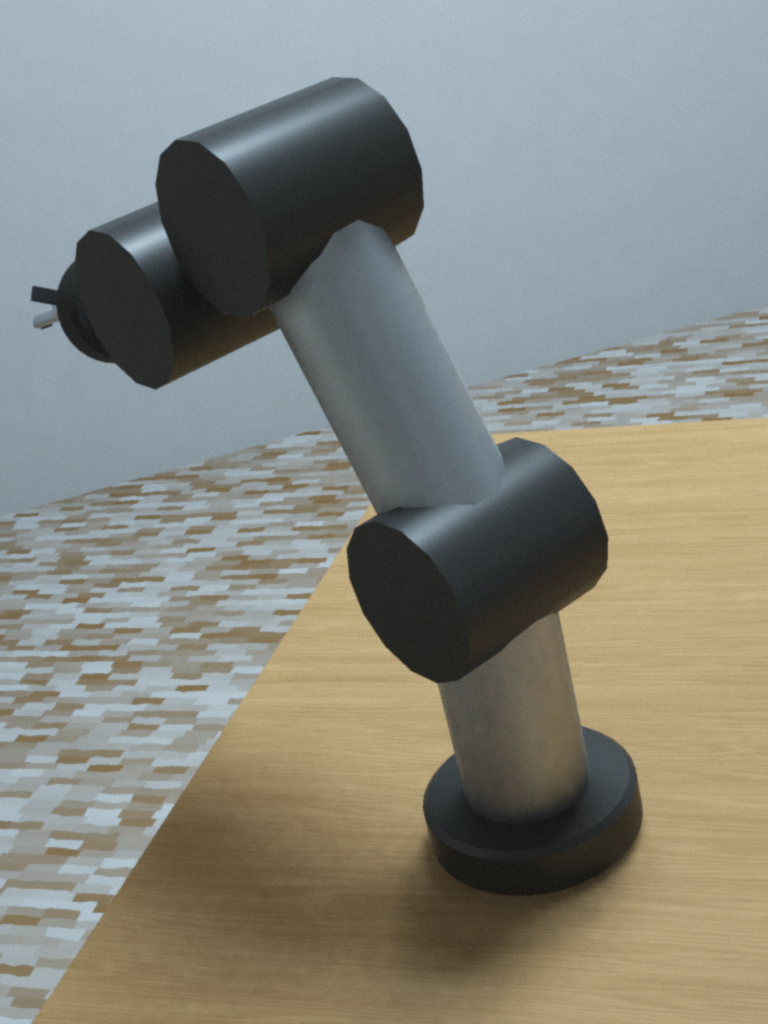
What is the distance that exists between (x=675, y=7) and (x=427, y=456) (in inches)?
123.68

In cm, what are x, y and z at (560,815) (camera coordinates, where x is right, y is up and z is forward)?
(10.7, -18.3, 95.3)

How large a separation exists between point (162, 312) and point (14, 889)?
188.3 cm

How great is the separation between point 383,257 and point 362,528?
0.496 ft

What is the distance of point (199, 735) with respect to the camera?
2.869 metres

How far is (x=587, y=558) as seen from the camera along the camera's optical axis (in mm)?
900

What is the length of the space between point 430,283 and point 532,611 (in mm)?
3071

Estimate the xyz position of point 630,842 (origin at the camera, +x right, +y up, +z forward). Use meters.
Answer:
(0.150, -0.201, 0.961)

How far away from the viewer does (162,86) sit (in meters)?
3.587

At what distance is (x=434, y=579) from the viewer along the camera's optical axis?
0.852m

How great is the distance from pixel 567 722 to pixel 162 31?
2925 millimetres

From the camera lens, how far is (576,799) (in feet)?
3.150

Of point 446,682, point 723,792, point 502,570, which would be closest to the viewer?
point 502,570

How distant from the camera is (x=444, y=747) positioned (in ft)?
3.611

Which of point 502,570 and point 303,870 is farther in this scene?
point 303,870

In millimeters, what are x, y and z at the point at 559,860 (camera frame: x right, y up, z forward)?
(104, -206, 931)

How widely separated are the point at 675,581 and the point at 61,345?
9.168 feet

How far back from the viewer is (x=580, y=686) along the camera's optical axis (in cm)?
113.0

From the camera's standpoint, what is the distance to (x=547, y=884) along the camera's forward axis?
0.938 metres

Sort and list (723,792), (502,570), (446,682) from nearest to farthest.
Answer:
(502,570), (446,682), (723,792)

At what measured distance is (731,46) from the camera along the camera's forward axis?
3.777 metres

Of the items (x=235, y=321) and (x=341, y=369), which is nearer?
(x=341, y=369)
